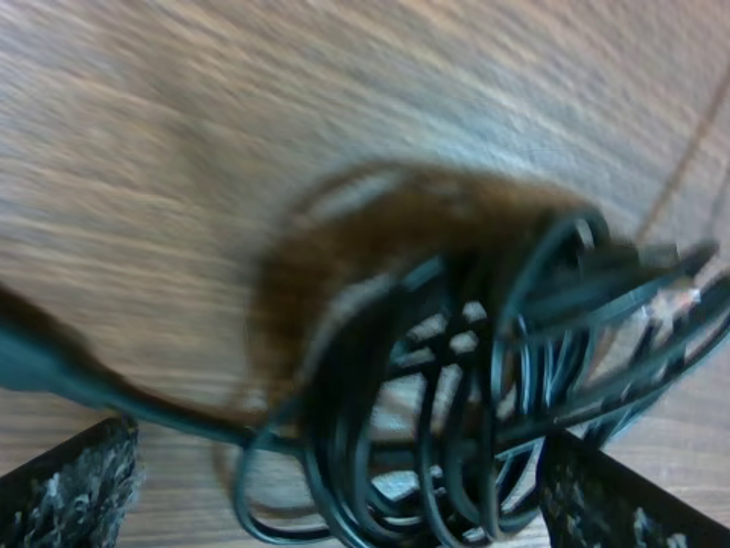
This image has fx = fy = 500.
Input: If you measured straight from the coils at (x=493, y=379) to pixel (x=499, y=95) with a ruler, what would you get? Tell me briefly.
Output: It's about 62 millimetres.
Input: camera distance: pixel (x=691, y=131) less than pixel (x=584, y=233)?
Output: no
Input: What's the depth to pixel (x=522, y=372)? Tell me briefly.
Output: Its depth is about 112 millimetres.
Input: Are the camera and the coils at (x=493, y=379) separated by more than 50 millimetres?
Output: yes
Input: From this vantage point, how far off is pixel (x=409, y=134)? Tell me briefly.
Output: About 104 millimetres.
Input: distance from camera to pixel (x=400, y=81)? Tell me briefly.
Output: The depth is 99 millimetres.
